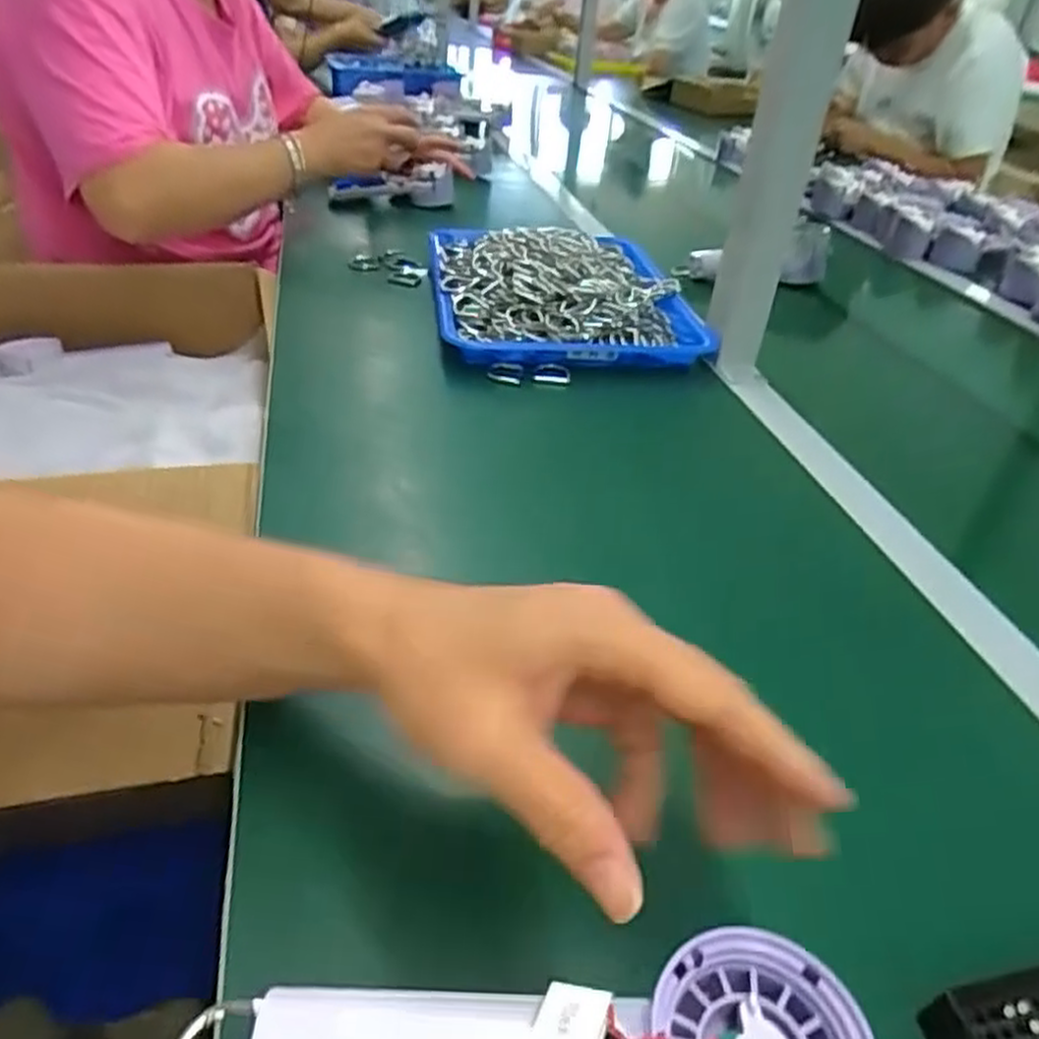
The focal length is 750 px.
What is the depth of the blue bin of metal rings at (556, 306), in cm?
77.5
